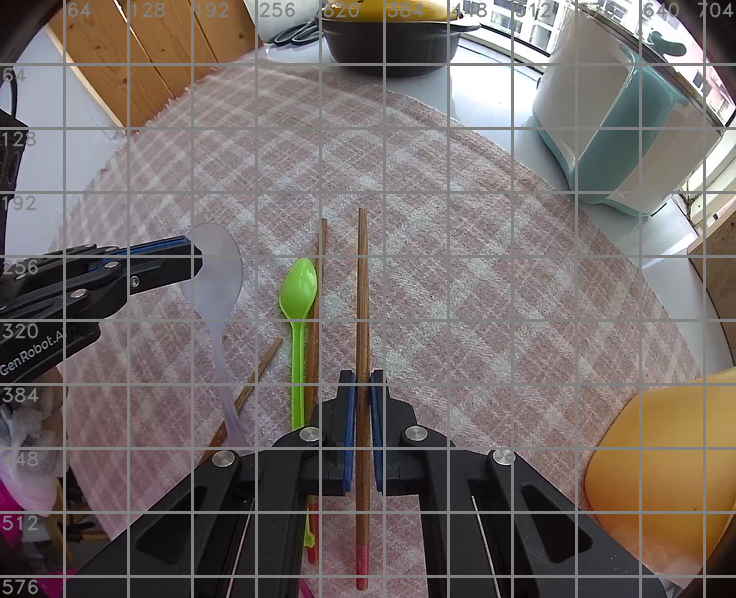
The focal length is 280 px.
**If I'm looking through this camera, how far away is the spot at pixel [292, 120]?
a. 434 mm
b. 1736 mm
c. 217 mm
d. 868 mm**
c

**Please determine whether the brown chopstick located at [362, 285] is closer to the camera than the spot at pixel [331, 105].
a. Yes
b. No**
a

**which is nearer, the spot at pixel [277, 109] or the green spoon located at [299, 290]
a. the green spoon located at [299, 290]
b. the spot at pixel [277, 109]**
a

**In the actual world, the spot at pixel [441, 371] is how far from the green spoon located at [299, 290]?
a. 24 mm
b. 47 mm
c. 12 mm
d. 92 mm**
d

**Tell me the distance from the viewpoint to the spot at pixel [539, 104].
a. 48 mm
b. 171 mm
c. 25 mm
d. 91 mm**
b

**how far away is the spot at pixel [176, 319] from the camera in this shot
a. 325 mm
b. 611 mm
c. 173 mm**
c

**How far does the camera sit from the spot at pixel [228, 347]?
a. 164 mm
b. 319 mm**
a

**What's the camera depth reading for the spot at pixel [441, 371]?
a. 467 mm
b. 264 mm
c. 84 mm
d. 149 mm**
d

